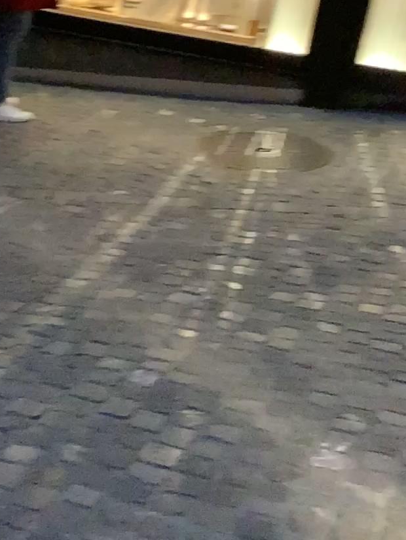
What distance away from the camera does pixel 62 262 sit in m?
3.89

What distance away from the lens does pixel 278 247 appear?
426 centimetres

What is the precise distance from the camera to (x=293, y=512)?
2.41 metres

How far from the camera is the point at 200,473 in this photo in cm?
254

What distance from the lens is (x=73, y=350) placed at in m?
3.16

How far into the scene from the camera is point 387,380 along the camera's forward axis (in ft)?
10.3

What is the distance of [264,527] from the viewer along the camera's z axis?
233 centimetres

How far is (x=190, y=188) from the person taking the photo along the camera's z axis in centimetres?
499

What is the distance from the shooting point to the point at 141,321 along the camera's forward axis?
3405 mm
